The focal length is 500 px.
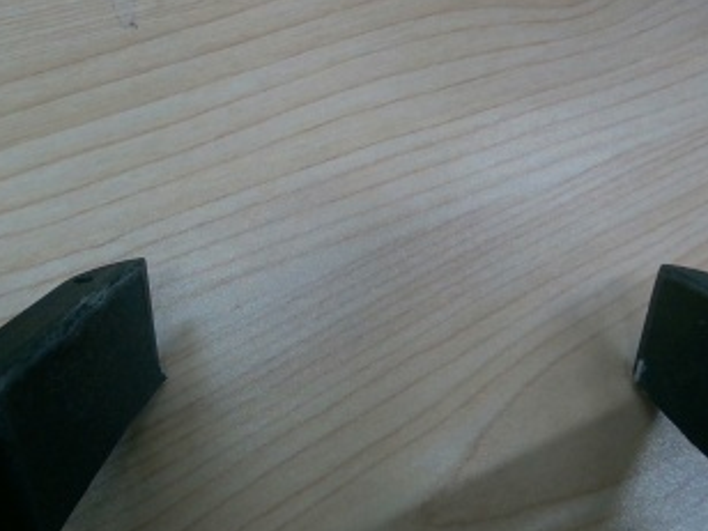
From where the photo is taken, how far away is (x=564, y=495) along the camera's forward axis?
0.090 metres

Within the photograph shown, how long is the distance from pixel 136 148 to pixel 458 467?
0.101m

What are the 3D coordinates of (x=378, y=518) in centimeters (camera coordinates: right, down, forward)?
(0.4, 4.5, 8.8)

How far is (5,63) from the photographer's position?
130 mm

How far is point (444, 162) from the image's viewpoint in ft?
0.392

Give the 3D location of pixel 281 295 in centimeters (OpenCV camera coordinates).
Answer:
(-1.5, 0.6, 10.5)

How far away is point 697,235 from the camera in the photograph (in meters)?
0.112

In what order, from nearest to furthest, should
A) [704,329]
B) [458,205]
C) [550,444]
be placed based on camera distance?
[704,329], [550,444], [458,205]

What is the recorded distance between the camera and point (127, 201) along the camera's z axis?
0.114 meters

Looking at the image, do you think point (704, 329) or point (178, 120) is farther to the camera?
point (178, 120)

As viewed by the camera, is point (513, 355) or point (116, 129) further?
point (116, 129)

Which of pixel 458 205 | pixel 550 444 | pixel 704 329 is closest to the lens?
pixel 704 329

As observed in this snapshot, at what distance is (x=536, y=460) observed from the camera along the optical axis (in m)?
0.092

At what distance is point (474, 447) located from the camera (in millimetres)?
93

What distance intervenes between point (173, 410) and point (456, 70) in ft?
0.351

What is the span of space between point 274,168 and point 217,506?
0.238 feet

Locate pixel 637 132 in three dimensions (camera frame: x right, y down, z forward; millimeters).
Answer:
(71, -33, 124)

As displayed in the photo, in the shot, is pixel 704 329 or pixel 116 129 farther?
pixel 116 129

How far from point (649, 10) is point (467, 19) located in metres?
0.053

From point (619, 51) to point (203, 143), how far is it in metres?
0.113

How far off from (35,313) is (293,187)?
63 millimetres

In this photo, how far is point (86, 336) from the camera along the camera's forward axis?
0.218ft

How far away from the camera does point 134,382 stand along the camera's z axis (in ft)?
0.255
